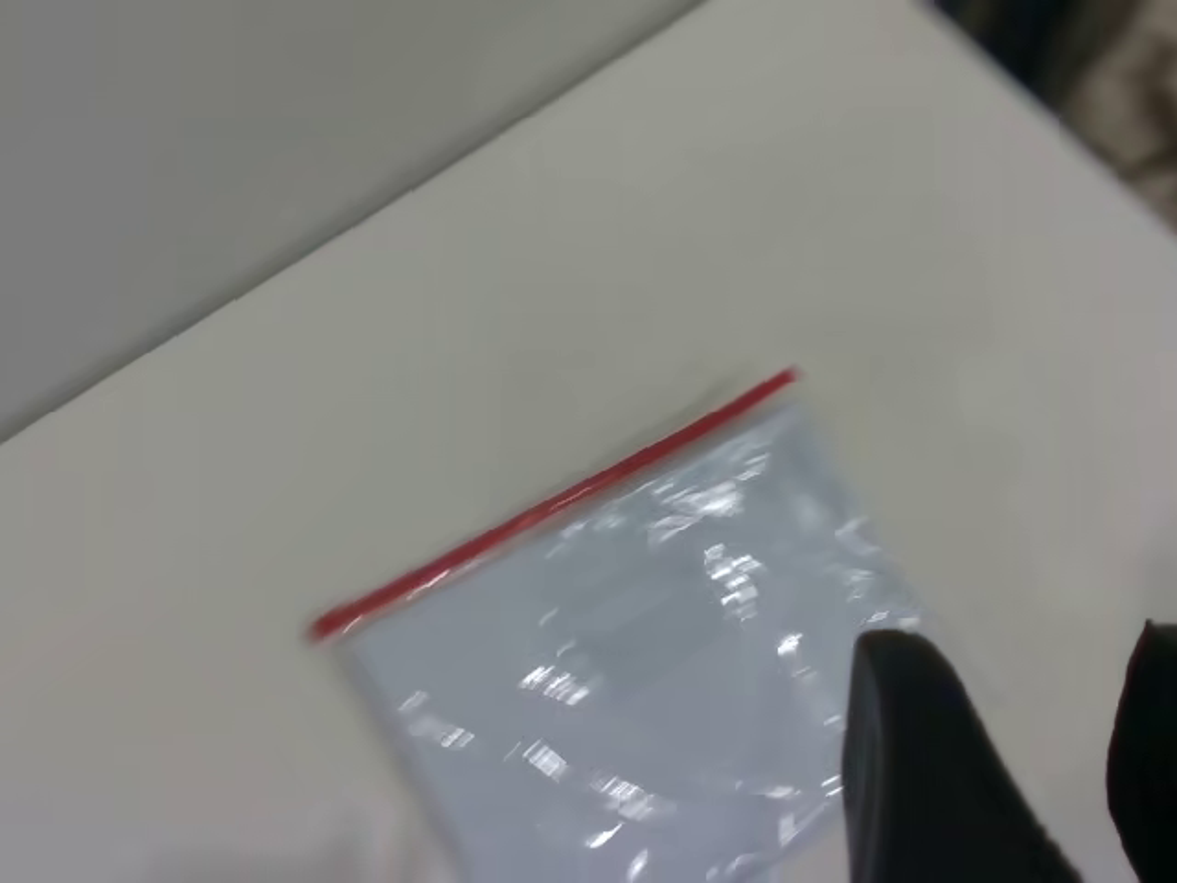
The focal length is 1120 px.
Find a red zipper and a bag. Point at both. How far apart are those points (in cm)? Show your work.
Red zipper: at (554, 501), depth ≈ 63.1 cm
Bag: at (626, 681), depth ≈ 60.6 cm
Offset in the image plane ≈ 10.4 cm
Depth offset = 63.1 - 60.6 = 2.5 cm
Distance = sqrt(offset in the image plane^2 + depth offset^2) = sqrt(10.4^2 + 2.5^2) = 10.7 cm
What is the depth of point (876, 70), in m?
0.803
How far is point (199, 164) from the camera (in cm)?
54.6
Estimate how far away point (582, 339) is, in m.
0.675
